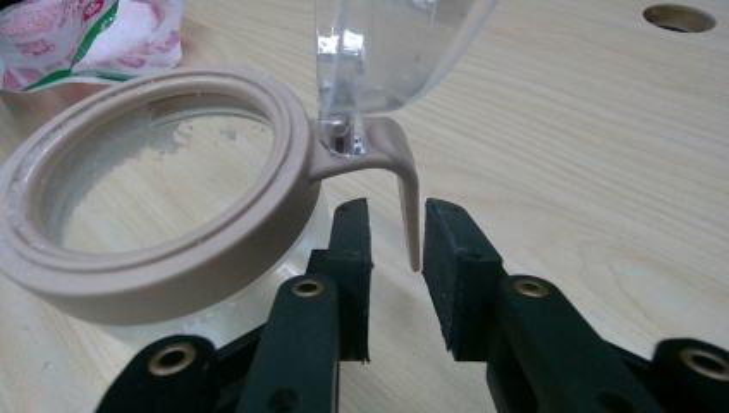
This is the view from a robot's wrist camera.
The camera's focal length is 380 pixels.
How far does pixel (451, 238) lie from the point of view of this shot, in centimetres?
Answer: ~8.1 cm.
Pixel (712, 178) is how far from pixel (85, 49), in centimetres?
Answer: ~35.8 cm.
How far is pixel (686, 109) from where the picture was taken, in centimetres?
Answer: ~23.0 cm.
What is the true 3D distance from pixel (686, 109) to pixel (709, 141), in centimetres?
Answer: ~3.0 cm.
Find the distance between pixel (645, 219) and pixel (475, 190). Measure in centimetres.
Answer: ~8.2 cm.
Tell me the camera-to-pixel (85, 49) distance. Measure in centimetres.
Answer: ~22.0 cm.
